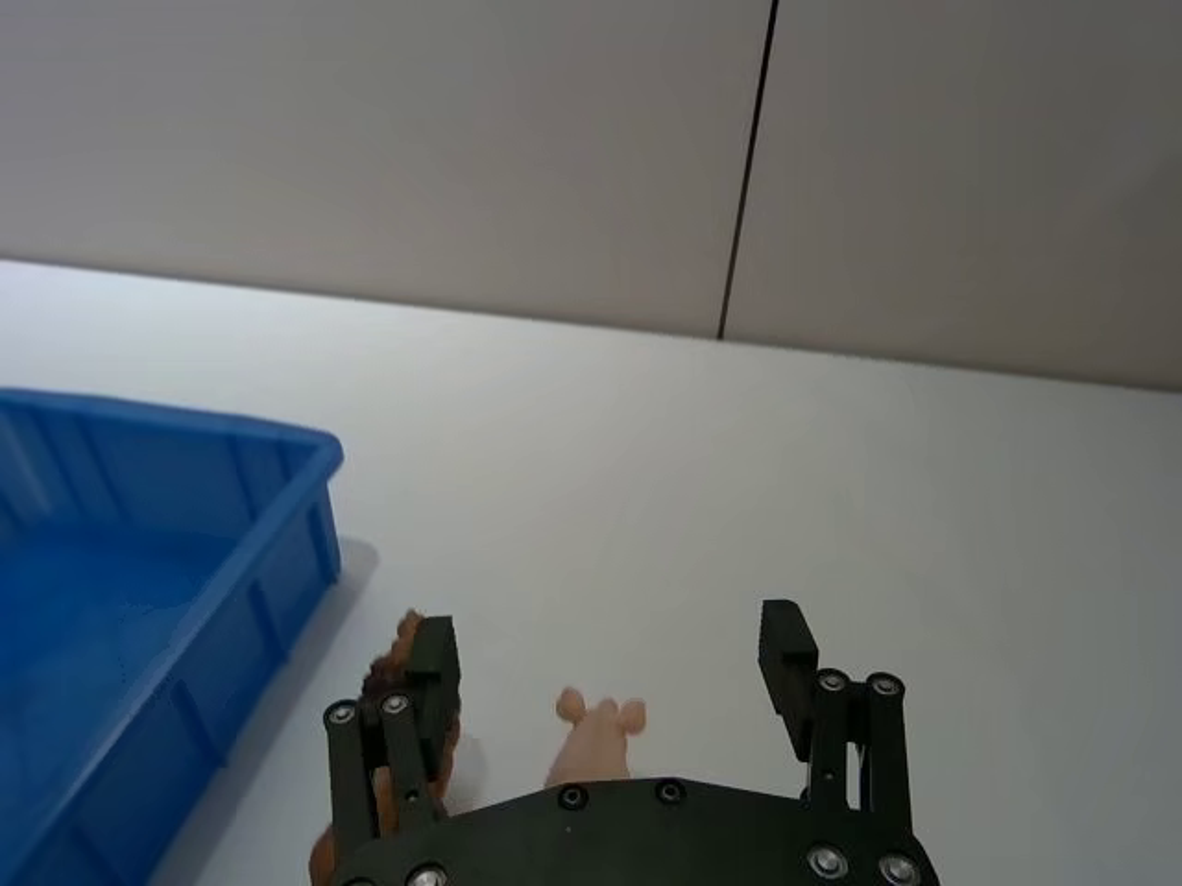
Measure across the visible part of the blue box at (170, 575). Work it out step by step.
Physical size ≈ 17.4 cm
Opposite edges: (170, 408), (170, 837)
Apparent size = 837 - 408 = 429 px
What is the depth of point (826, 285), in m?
0.527
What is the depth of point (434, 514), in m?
0.390
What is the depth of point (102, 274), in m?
0.587
